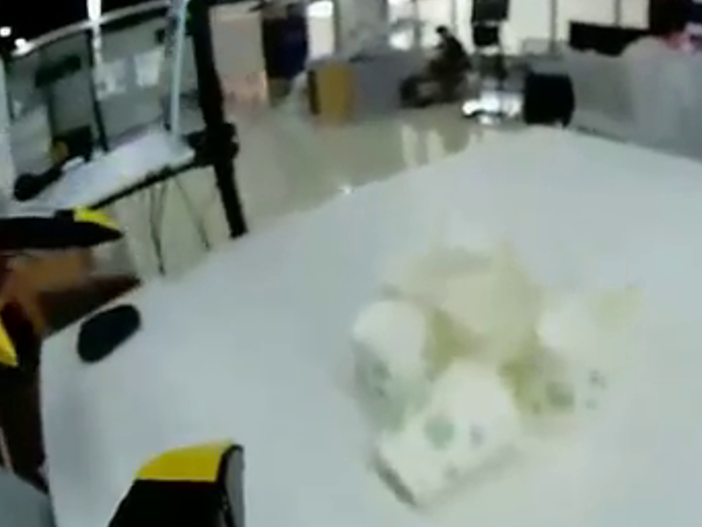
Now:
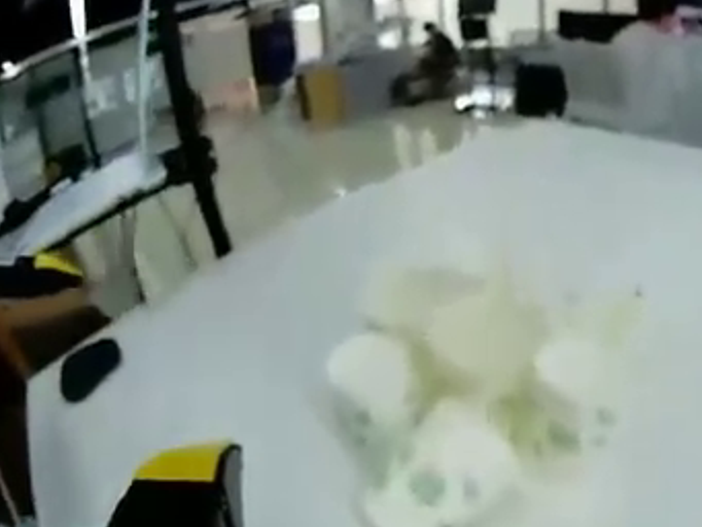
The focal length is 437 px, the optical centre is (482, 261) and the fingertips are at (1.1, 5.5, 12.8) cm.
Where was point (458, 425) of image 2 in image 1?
[468, 380]
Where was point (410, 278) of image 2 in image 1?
[427, 255]
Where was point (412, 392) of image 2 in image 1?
[430, 348]
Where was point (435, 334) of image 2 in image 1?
[449, 303]
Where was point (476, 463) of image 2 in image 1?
[483, 415]
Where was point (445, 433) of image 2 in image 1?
[457, 387]
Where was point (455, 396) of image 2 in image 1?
[467, 357]
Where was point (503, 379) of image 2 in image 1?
[508, 347]
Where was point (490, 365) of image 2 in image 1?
[499, 332]
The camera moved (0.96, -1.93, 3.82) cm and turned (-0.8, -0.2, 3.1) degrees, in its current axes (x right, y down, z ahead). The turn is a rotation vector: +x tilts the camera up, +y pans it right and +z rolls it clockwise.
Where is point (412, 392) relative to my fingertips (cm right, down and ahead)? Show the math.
In image 1: (430, 348)
Lens distortion: small
With the camera's turn undone = (430, 348) rotated by (0.8, 0.2, -3.1) degrees = (436, 344)
Disparity in y = 344 − 392 = -48 px
Pixels from centre = 344 − 261 = 83 px
Depth = (focal length × move down − pixels from centre × move ahead) ÷ disparity = (437 × (-1.93) − 83 × 3.82) ÷ (-48) = (-843.41 − 317.06) ÷ (-48) = -1160.47 ÷ (-48) = 24.2 cm
Right of the camera ≈ -4.0 cm
Down from the camera ≈ 7.5 cm
From the fingertips = (right, down, depth) − fingertips = (-4.0, 7.5, 24.2) − (1.1, 5.5, 12.8) = (-5.1, 2.0, 11.4) cm
If I closed now, would that point be between the fingertips? no
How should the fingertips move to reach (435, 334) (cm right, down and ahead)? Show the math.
In image 1: (449, 303)
Lens distortion: small
With the camera's turn undone = (449, 303) rotated by (0.8, 0.2, -3.1) degrees = (453, 299)
Disparity in y = 299 − 334 = -35 px
Pixels from centre = 299 − 261 = 38 px
Depth = (focal length × move down − pixels from centre × move ahead) ÷ disparity = (437 × (-1.93) − 38 × 3.82) ÷ (-35) = (-843.41 − 145.16) ÷ (-35) = -988.57 ÷ (-35) = 28.2 cm
Right of the camera = (x − centre x) × depth ÷ focal length = (435 − 482) × 28.2 ÷ 437 = -3.0 cm
Down from the camera = (y − centre y) × depth ÷ focal length = (334 − 261) × 28.2 ÷ 437 = 4.7 cm
From the fingertips = (right, down, depth) − fingertips = (-3.0, 4.7, 28.2) − (1.1, 5.5, 12.8) = (-4.1, -0.8, 15.4) cm
If I closed now, would that point be between the fingertips? no
